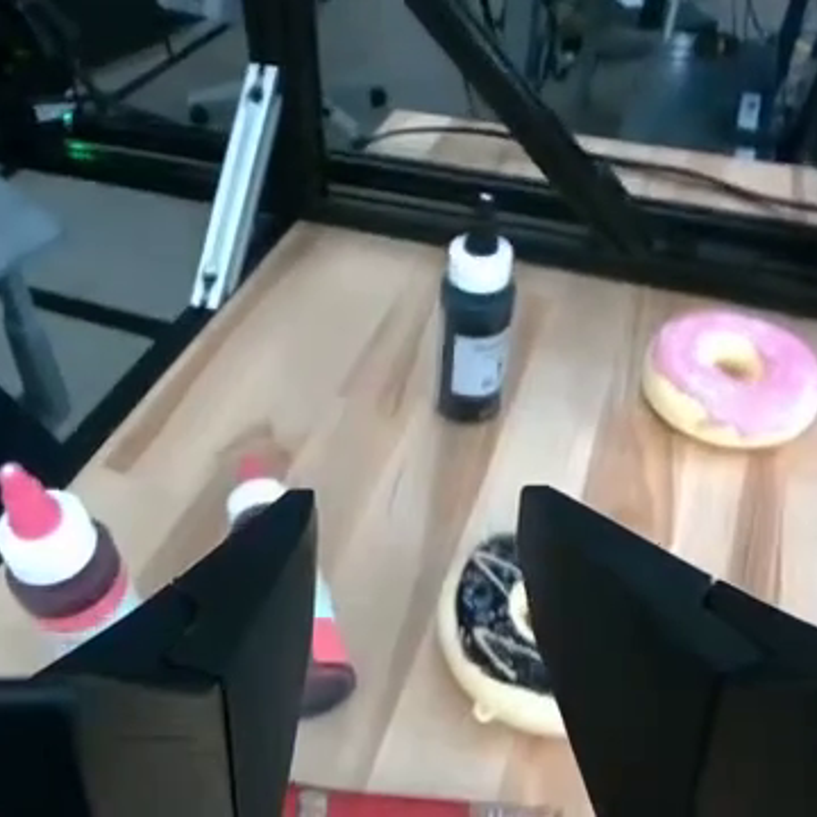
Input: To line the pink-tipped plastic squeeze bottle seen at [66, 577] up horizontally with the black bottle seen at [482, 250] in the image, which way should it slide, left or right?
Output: Right
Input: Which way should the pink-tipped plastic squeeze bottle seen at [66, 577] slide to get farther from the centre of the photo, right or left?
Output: Left
